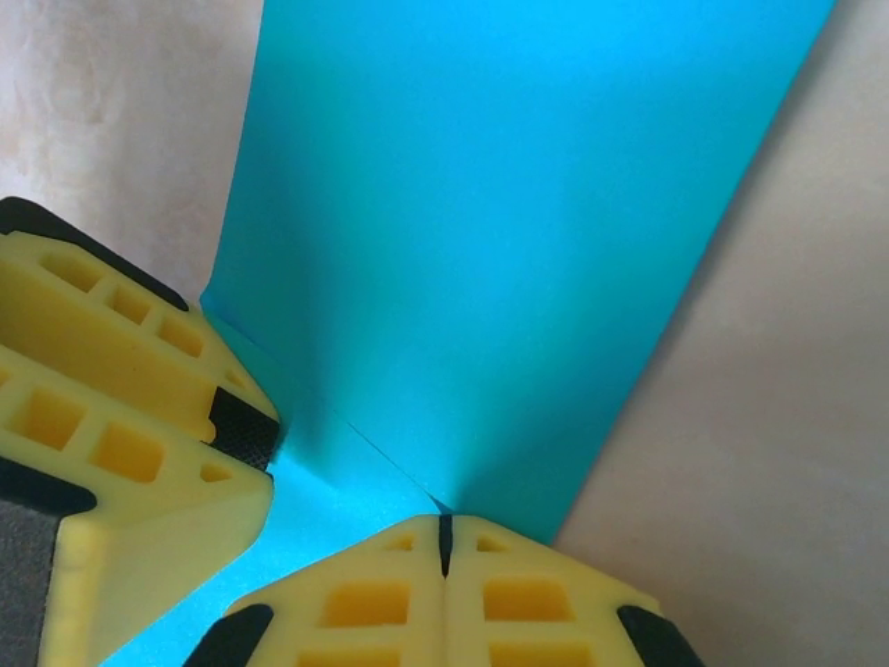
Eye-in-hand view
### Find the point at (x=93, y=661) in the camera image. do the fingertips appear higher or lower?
Higher.

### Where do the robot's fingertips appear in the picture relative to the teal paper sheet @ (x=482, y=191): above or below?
Below.

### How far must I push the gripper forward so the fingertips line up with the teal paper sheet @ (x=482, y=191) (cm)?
2.1 centimeters.

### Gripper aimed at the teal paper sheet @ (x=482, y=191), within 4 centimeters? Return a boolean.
False

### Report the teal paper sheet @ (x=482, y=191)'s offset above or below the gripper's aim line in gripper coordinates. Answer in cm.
Up: 5.6 centimeters.

